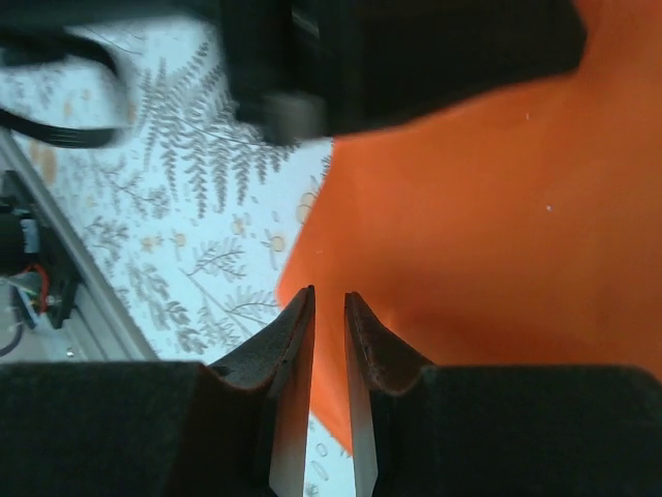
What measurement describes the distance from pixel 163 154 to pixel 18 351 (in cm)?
36.5

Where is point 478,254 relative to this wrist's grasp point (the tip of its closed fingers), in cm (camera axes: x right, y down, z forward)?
(5.6, -1.6, 0.3)

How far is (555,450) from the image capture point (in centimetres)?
3.0

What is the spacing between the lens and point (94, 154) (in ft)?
1.11

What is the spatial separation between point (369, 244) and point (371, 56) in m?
0.11

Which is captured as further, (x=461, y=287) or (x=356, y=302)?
(x=461, y=287)

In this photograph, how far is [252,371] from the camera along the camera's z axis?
76 mm

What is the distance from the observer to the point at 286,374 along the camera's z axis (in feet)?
0.24

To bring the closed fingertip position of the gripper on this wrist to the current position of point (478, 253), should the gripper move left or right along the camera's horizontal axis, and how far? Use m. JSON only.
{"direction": "right", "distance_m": 0.056}

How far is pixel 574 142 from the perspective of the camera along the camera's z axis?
132 mm

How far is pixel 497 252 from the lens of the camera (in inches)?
5.84

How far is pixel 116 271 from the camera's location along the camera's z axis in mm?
324

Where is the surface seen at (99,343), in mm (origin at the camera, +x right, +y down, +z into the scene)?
(-201, 83, 348)

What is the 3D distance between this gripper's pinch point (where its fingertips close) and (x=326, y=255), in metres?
0.05

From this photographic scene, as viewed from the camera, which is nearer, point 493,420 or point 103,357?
point 493,420

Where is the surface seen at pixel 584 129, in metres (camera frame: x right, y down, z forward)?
(0.081, -0.038, 0.130)

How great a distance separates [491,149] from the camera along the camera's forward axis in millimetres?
148

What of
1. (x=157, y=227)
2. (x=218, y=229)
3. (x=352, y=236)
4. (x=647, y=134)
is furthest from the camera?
(x=157, y=227)

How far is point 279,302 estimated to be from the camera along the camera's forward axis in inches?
8.50

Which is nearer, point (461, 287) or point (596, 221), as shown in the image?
point (596, 221)

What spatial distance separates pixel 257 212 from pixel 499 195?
0.13m

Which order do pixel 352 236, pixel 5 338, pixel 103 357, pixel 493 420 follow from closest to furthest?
pixel 493 420 → pixel 352 236 → pixel 103 357 → pixel 5 338

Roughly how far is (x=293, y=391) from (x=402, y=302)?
0.331 feet

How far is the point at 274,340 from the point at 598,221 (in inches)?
4.28

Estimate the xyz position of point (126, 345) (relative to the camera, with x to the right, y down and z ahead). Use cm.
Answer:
(-16.4, 7.8, 32.0)

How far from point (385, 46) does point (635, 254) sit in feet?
0.34

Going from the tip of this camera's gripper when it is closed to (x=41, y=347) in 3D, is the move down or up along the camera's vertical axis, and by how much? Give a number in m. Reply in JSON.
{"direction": "down", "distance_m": 0.088}
